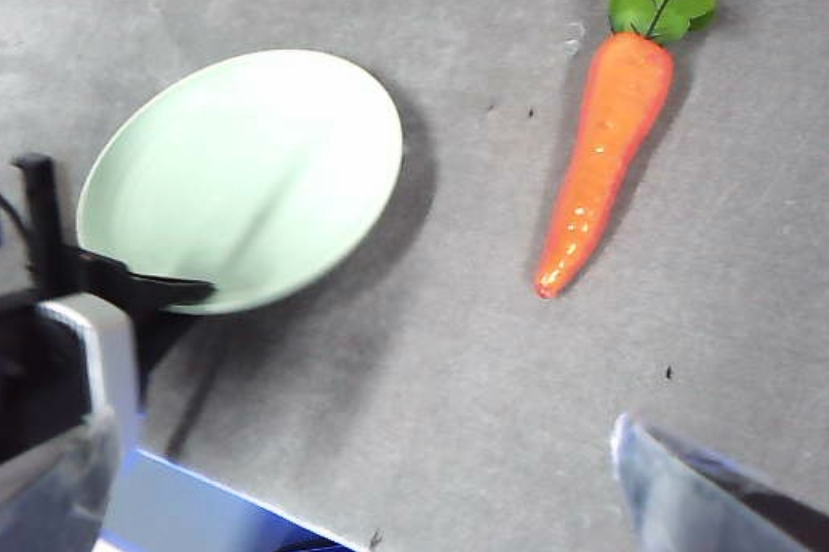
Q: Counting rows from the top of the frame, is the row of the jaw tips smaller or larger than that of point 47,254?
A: The row number is larger for the jaw tips.
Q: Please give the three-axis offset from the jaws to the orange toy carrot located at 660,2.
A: 14.2 centimetres right, 7.8 centimetres up and 27.0 centimetres forward to reach the orange toy carrot located at 660,2.
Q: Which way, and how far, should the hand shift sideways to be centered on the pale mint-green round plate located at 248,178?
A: About 7.7 centimetres left, I think.
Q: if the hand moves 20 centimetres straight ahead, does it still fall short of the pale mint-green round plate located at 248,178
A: yes
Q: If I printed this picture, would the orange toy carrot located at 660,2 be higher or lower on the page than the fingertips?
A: The orange toy carrot located at 660,2 is higher in the picture.
